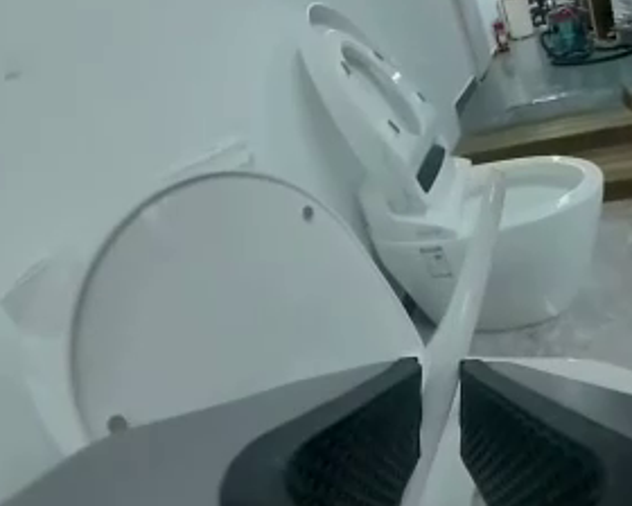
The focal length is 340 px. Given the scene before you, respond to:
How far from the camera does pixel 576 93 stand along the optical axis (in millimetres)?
1345

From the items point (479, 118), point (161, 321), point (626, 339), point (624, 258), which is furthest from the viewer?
point (479, 118)

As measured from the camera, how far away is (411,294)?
1022mm

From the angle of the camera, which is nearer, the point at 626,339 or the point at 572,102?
the point at 626,339

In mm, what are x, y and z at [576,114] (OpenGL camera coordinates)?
(1346, 723, -1330)

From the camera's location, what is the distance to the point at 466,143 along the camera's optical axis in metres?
1.722

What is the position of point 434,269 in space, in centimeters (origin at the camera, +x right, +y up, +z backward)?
(30.1, -5.0, -85.3)

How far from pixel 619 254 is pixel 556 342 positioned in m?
0.418

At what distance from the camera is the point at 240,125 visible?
70.4cm

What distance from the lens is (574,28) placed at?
6.238ft

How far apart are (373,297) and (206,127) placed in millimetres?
451

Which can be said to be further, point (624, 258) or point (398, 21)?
point (398, 21)

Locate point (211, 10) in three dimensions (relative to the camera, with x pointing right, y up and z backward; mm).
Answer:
(-254, 486, -632)

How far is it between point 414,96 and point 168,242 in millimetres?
870

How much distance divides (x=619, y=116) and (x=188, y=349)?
1872 millimetres

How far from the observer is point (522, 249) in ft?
2.324

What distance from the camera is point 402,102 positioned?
0.897 metres

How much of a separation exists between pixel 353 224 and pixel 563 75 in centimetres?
205.2

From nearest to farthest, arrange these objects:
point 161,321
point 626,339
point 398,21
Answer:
point 161,321, point 626,339, point 398,21

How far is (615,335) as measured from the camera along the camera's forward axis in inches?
26.84

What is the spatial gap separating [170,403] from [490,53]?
4051mm

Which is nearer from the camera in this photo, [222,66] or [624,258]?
[222,66]

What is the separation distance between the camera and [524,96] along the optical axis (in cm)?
169.9
